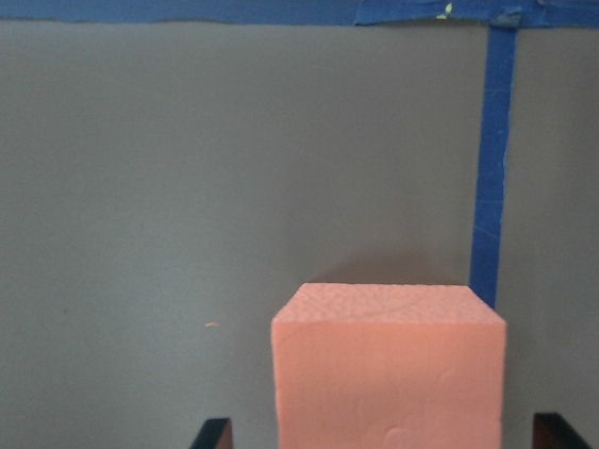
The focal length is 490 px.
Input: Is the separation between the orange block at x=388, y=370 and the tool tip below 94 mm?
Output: Yes
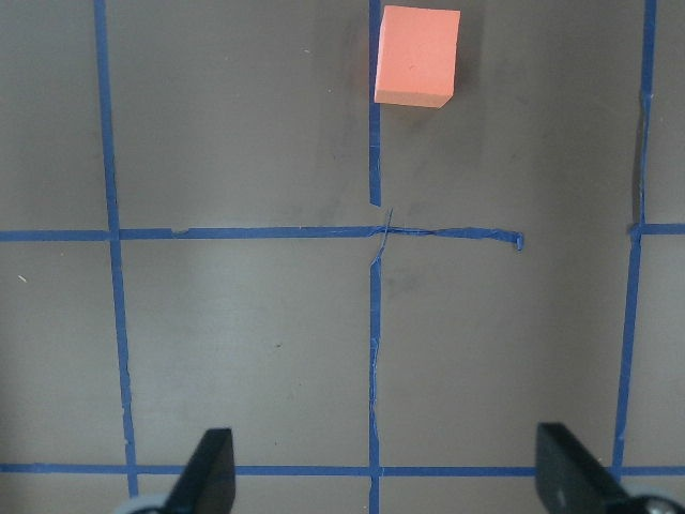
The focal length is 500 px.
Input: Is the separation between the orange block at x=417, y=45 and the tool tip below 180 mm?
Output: No
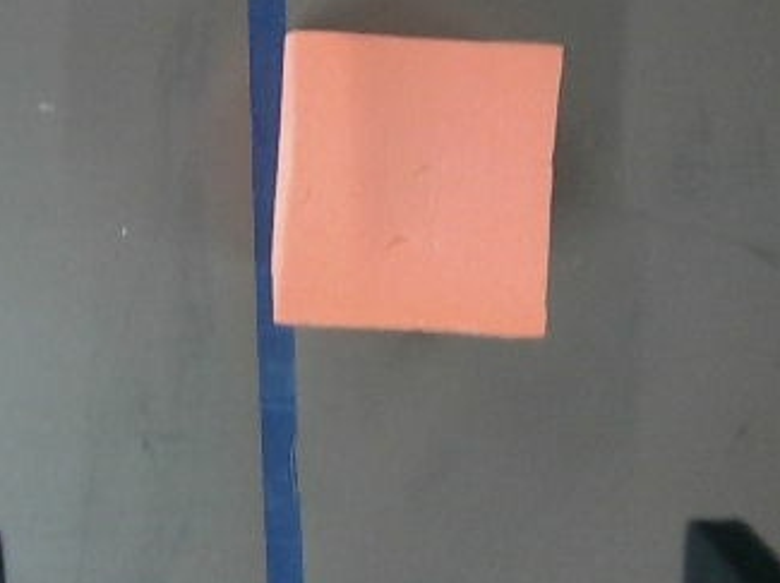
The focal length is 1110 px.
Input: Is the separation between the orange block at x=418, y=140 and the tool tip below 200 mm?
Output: Yes
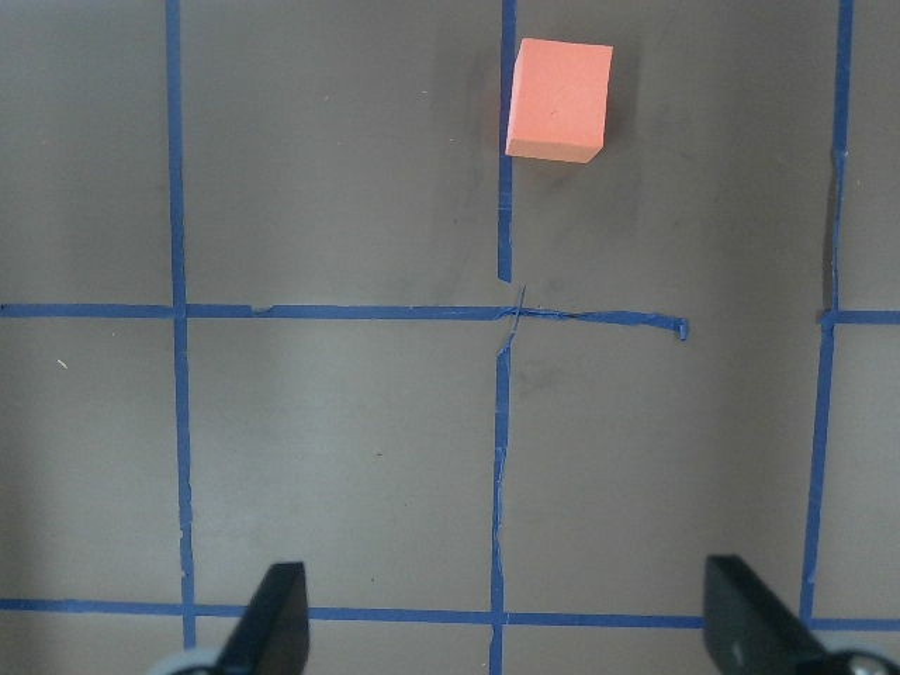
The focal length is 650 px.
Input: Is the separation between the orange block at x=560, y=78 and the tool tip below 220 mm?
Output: No
